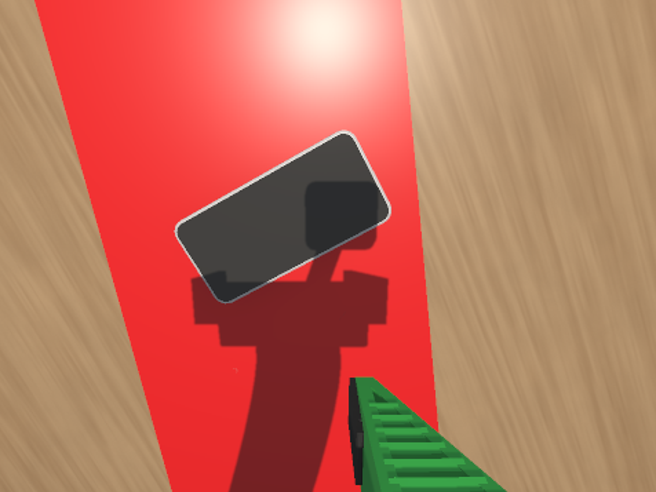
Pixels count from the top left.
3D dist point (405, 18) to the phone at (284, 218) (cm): 15
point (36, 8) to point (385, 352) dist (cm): 34
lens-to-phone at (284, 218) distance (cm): 36
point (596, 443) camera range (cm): 41
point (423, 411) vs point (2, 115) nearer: point (2, 115)
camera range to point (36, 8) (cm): 33
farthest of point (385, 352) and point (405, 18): point (385, 352)
